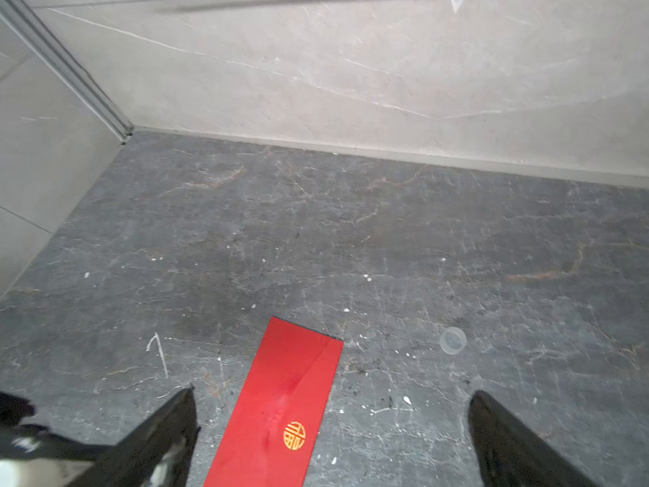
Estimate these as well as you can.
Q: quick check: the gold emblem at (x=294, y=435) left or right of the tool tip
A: left
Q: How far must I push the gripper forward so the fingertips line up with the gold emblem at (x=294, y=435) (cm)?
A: 13.2
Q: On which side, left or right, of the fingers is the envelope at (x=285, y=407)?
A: left
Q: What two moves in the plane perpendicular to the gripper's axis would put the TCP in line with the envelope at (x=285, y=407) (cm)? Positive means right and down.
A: (-5.5, 23.0)
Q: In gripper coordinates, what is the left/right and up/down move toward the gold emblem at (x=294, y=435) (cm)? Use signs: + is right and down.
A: (-4.2, 24.3)
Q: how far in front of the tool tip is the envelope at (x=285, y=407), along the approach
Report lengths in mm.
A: 155
